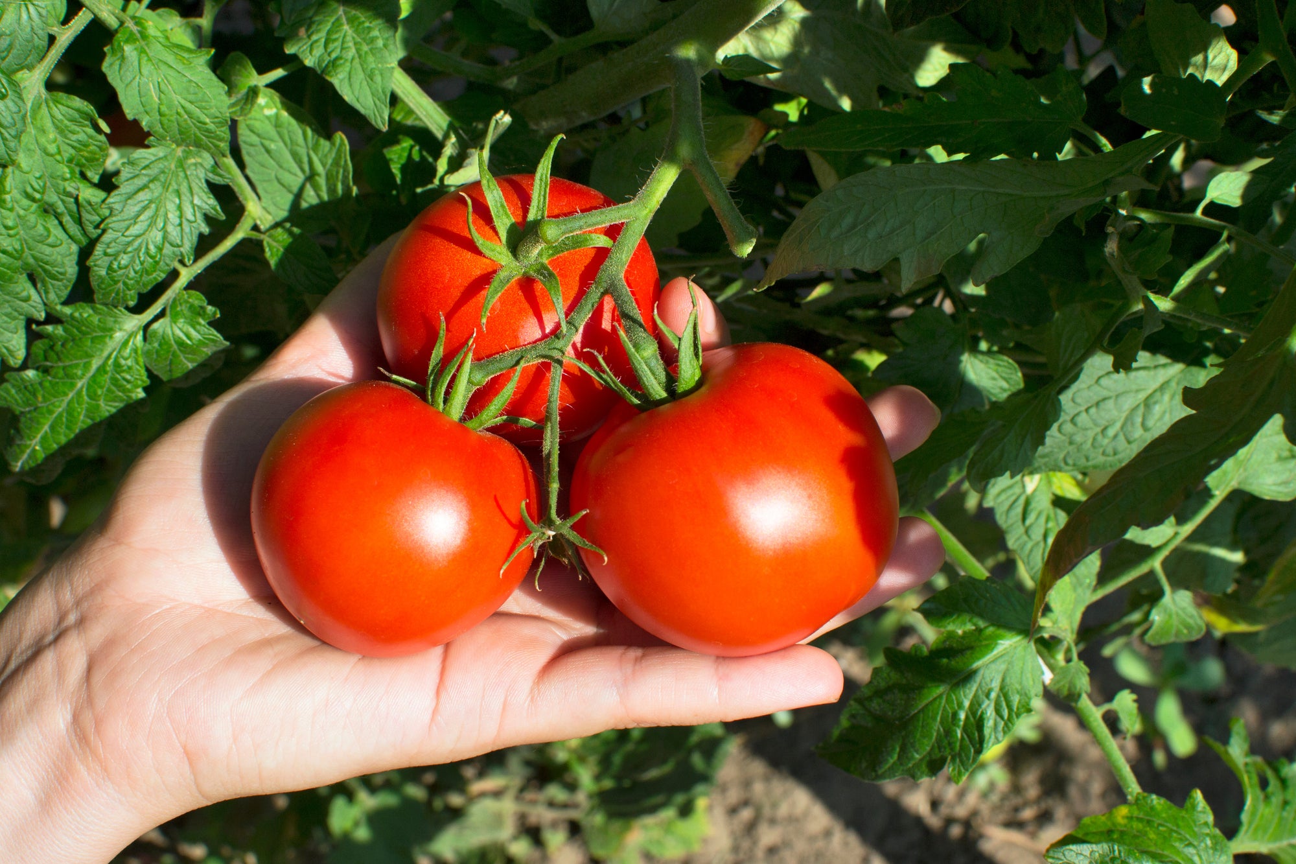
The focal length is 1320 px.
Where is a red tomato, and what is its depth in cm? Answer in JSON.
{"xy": [740, 505], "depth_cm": 28.1}
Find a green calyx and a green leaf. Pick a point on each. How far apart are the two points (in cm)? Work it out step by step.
Green calyx: pixel (523, 233), depth ≈ 28.6 cm
Green leaf: pixel (951, 213), depth ≈ 27.2 cm
Gap across the image ≈ 8.9 cm
Depth gap = 28.6 - 27.2 = 1.4 cm
Total distance = √(gap across the image² + depth gap²) = √(8.9² + 1.4²) = 9.0 cm
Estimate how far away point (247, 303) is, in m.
0.375
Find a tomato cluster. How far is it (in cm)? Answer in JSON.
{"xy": [645, 481], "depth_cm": 28.2}
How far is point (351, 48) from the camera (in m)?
0.287
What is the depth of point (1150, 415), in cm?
32.5
